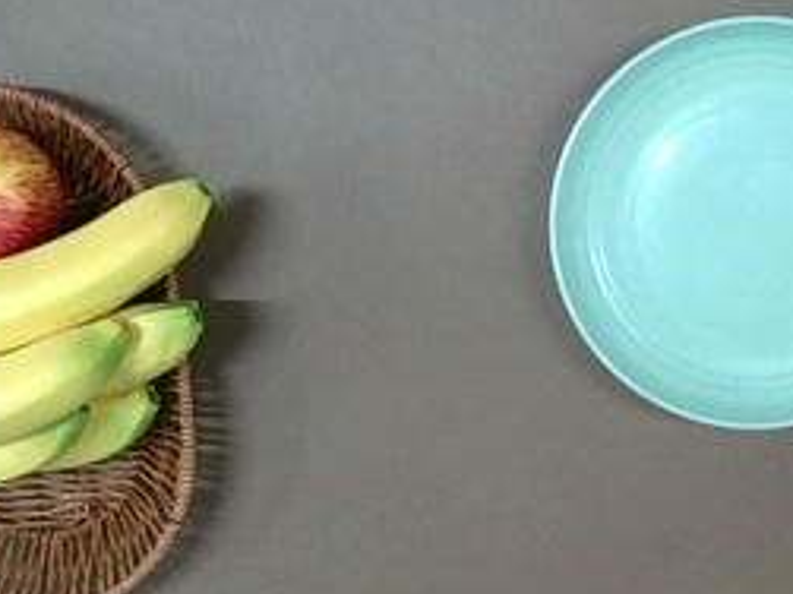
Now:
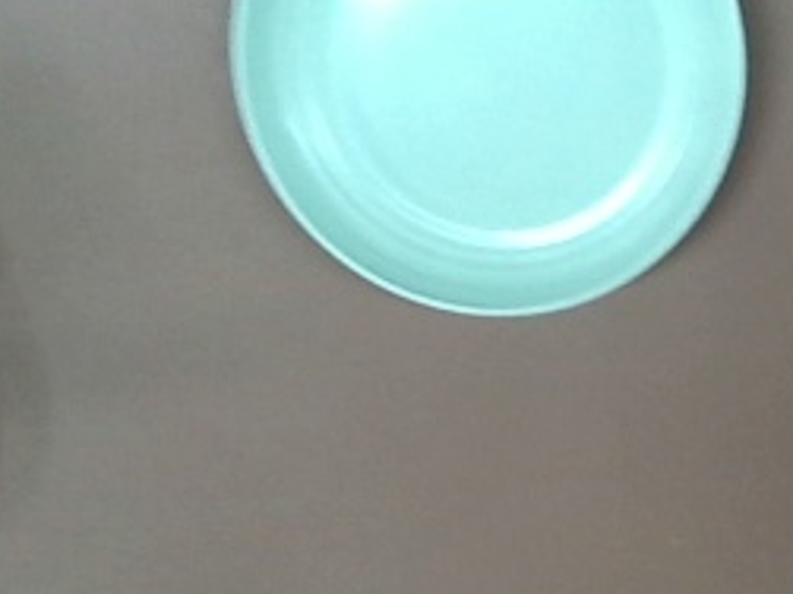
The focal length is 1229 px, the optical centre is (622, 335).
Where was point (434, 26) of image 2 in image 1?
[710, 187]
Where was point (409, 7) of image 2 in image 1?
[692, 170]
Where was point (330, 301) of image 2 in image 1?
[573, 401]
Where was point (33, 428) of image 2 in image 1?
[282, 478]
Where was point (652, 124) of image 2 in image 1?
out of view
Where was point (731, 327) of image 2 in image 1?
out of view
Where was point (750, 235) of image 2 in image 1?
out of view
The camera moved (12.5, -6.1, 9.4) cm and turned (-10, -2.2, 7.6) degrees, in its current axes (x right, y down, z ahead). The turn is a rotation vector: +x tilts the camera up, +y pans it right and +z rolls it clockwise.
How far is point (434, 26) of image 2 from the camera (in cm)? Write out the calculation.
In image 1: (710, 187)
Lens distortion: small
With the camera's turn undone = (710, 187) rotated by (10, 2.2, -7.6) degrees = (726, -52)
Disparity in x = 726 − 434 = 292 px
Pixels from centre = 726 − 622 = 104 px
Depth = (focal length × move right − pixels from centre × move ahead) / disparity = (1229 × 12.5 − 104 × 9.4) / 292 = (15362.5 − 977.6) / 292 = 14384.9 / 292 = 49.3 cm
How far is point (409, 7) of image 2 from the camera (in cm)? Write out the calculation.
In image 1: (692, 170)
Lens distortion: small
With the camera's turn undone = (692, 170) rotated by (10, 2.2, -7.6) degrees = (705, -68)
Disparity in x = 705 − 409 = 296 px
Pixels from centre = 705 − 622 = 83 px
Depth = (focal length × move right − pixels from centre × move ahead) / disparity = (1229 × 12.5 − 83 × 9.4) / 296 = (15362.5 − 780.2) / 296 = 14582.3 / 296 = 49.3 cm
